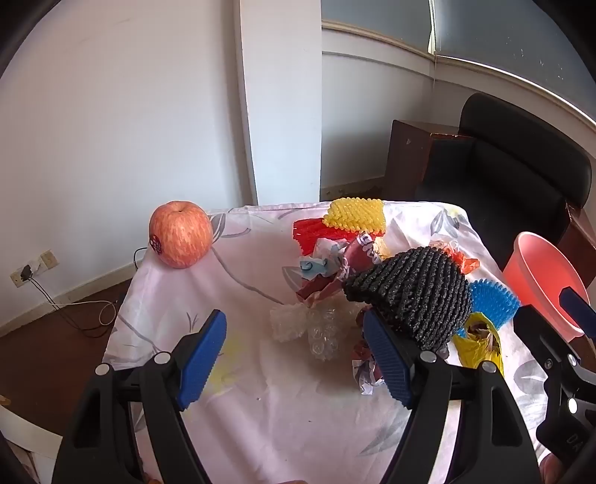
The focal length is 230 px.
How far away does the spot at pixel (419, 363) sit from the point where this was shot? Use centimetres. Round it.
7 cm
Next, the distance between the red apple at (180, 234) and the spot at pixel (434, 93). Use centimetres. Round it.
170 cm
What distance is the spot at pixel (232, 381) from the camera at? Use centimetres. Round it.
17 cm
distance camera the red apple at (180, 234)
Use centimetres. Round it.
23 cm
